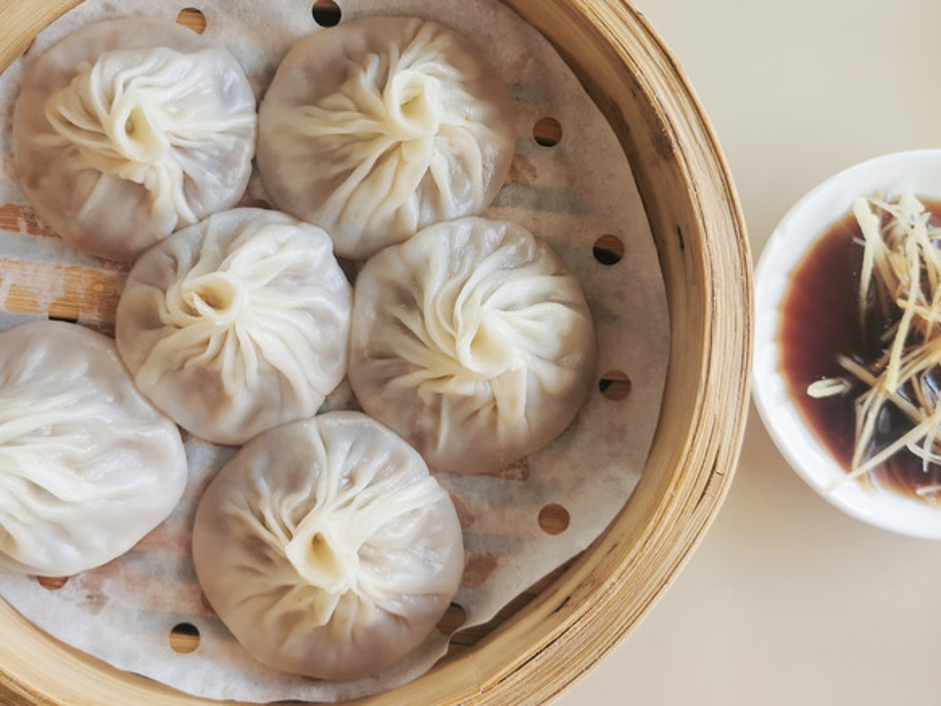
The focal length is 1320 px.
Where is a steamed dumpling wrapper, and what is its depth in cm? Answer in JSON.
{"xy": [327, 548], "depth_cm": 23.9}
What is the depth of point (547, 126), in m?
0.27
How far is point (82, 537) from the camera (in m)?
0.25
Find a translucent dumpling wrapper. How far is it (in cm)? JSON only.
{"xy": [50, 453], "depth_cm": 24.7}
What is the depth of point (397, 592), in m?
0.25
